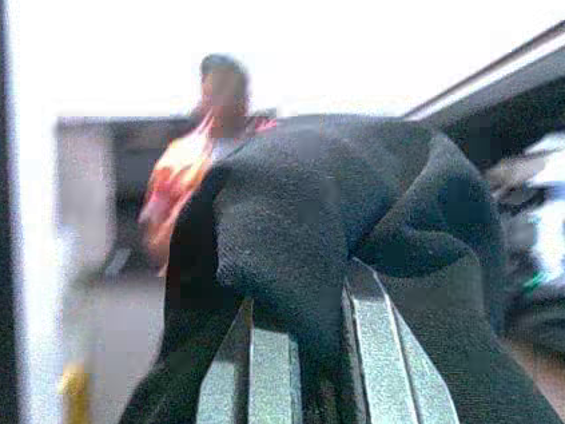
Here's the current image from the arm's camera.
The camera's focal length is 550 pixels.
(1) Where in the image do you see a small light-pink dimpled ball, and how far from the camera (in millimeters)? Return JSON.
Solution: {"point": null, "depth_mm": null}
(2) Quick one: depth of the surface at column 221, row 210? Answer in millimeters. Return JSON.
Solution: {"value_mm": 102}
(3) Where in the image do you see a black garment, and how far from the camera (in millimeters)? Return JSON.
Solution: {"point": [342, 214], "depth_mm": 104}
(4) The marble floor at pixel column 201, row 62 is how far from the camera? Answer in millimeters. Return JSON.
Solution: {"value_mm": null}
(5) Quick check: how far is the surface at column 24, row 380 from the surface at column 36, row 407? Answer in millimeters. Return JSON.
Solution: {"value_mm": 88}
